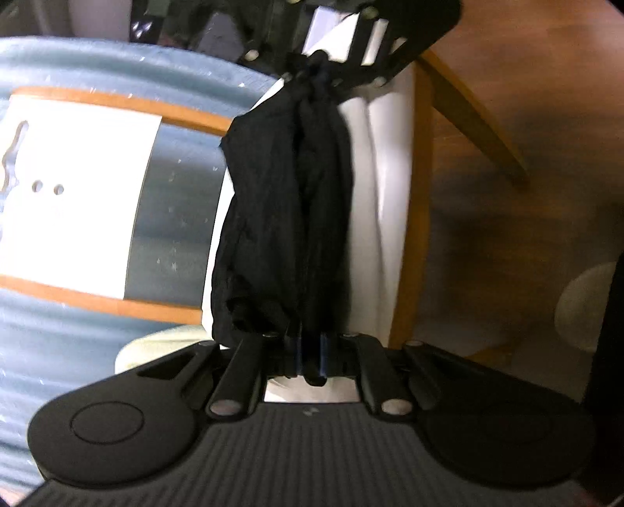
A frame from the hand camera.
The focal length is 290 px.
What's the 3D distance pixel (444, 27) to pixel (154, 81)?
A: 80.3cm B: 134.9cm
A
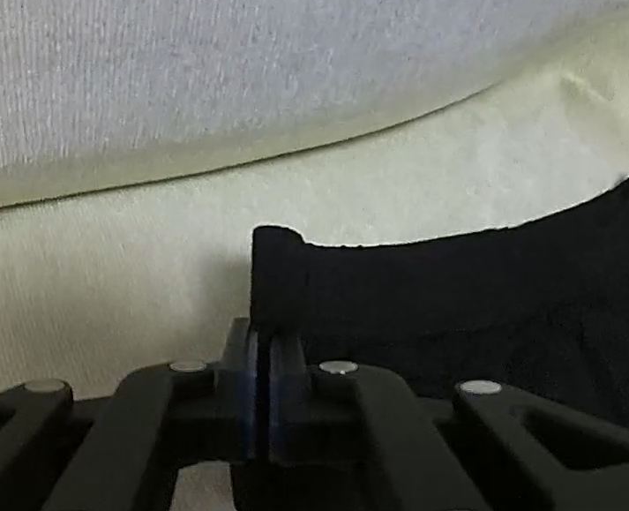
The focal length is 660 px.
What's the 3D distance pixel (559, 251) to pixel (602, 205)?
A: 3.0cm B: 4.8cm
B
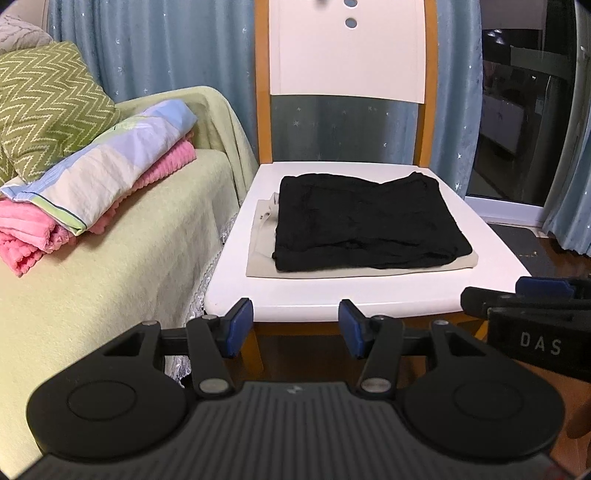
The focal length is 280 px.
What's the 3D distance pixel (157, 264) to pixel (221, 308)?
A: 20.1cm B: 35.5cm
A
